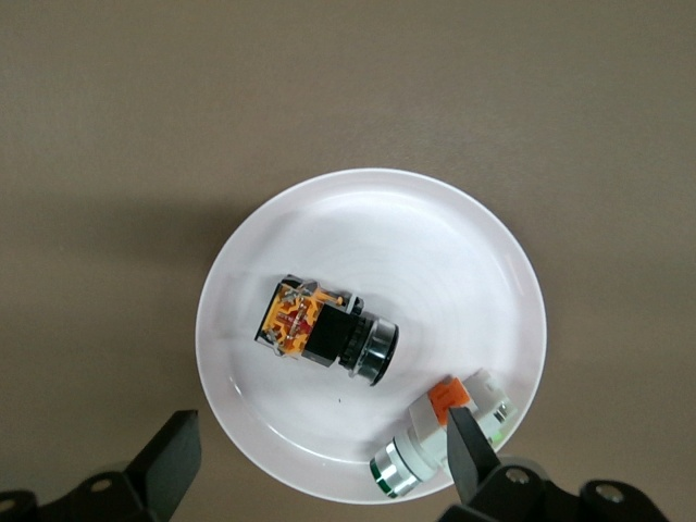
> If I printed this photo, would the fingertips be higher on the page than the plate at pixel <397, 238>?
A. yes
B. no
B
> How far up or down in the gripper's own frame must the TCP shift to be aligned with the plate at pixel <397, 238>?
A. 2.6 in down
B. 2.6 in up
B
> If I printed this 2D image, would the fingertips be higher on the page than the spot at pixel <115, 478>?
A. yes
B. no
A
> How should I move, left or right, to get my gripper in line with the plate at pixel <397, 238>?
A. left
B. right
B
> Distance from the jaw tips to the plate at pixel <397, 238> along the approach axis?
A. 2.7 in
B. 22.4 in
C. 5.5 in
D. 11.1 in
A
